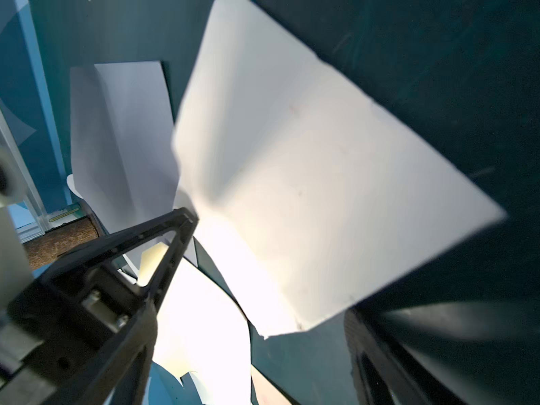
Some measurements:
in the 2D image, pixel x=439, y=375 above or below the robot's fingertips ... below
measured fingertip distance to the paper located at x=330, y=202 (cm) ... 5.7
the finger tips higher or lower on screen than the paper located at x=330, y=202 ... lower
